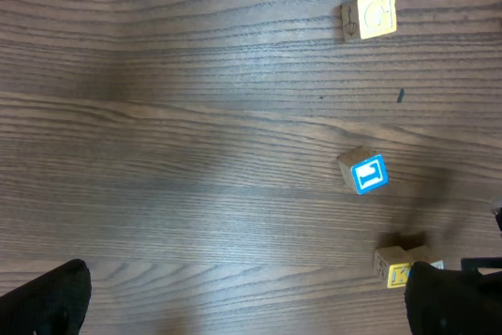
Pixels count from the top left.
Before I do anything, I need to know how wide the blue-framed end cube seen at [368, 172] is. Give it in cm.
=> ~3.1 cm.
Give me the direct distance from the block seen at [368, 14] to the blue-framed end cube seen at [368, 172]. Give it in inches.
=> ~5.1 in.
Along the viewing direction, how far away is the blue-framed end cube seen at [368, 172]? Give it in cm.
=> ~27.5 cm.
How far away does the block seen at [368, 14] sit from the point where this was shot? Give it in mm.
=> ~232 mm.
